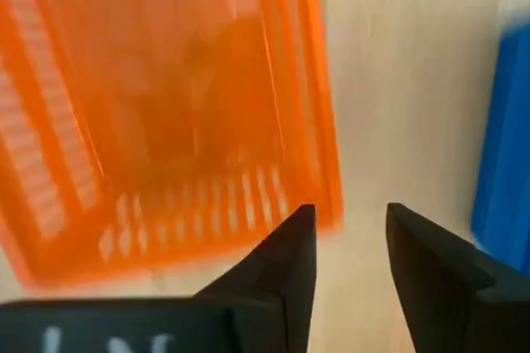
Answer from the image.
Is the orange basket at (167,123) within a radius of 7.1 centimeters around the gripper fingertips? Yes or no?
No
